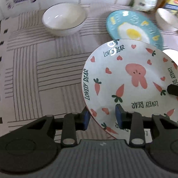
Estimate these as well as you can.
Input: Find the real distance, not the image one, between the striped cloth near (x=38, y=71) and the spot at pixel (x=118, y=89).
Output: roughly 20.0 cm
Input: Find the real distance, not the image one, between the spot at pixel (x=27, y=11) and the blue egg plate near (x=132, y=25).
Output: roughly 38.6 cm
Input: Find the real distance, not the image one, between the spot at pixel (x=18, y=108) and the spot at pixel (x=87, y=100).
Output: roughly 19.2 cm
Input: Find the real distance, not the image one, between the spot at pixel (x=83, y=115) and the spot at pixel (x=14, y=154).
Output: roughly 7.0 cm
